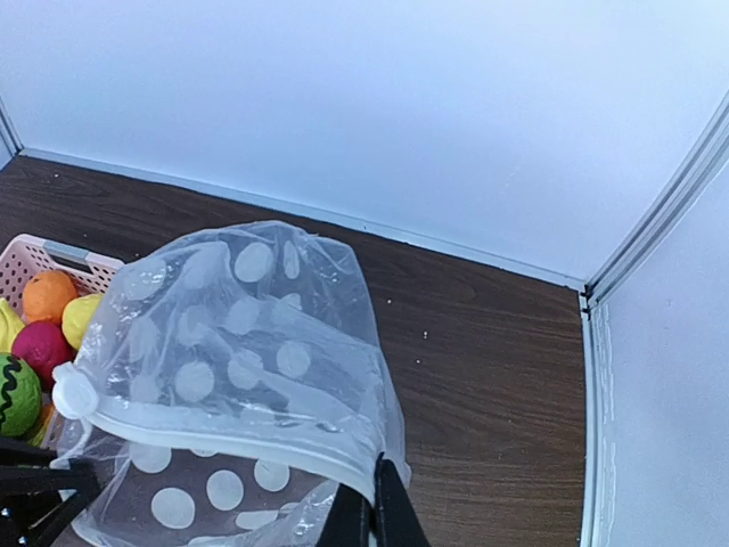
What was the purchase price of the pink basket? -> The photo cannot tell that.
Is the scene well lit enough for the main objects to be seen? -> Yes, it is well lit.
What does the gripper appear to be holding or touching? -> A translucent bag with white dots.
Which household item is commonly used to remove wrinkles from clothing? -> A clothes iron.
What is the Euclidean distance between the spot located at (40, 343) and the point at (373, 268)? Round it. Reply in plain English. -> ~0.40 m
